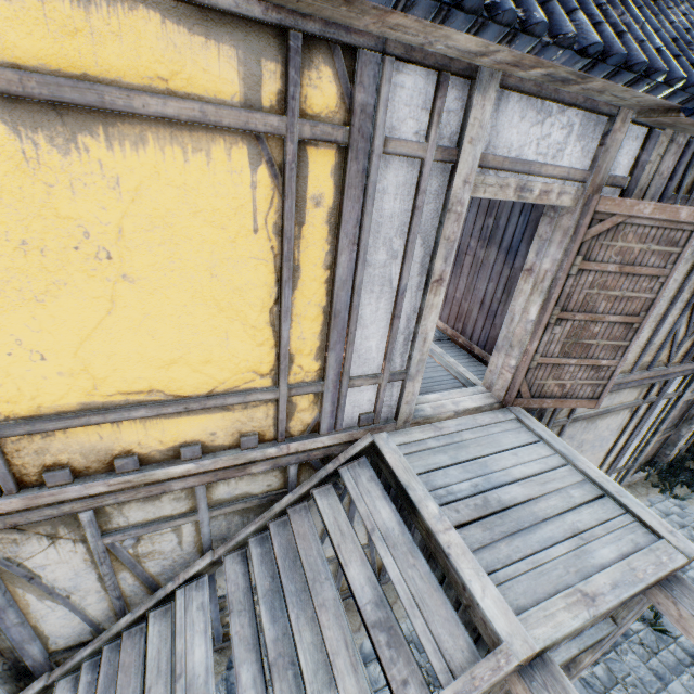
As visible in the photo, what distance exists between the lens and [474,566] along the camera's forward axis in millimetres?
2242

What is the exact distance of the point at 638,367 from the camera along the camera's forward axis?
4.86 m

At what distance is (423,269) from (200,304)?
165 centimetres

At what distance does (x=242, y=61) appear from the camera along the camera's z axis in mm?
1705

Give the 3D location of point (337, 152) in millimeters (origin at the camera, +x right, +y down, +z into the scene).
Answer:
(-55, -1160, 2068)

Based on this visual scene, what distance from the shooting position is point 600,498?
2914 mm

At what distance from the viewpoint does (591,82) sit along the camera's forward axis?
6.63 feet

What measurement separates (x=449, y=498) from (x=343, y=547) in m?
0.91

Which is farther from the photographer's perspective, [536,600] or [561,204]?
[561,204]

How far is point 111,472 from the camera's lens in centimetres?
252

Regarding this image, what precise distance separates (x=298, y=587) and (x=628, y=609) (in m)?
2.55

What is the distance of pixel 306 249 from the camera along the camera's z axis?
2.28 meters

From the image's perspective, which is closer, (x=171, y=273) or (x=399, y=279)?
(x=171, y=273)

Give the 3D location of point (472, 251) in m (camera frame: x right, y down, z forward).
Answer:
(1.82, -1.39, 5.04)

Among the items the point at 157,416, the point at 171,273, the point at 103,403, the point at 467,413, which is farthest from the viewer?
the point at 467,413

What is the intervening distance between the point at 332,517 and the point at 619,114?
3896 millimetres

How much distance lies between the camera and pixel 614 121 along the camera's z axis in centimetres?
266

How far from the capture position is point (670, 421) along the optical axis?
6773 mm

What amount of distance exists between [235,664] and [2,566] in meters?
1.81

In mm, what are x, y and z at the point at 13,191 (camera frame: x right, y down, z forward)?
(-1552, -724, 1615)

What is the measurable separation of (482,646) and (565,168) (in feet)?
11.3

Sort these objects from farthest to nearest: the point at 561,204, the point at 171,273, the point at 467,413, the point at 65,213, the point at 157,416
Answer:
the point at 467,413, the point at 561,204, the point at 157,416, the point at 171,273, the point at 65,213

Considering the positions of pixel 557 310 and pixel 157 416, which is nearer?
pixel 157 416
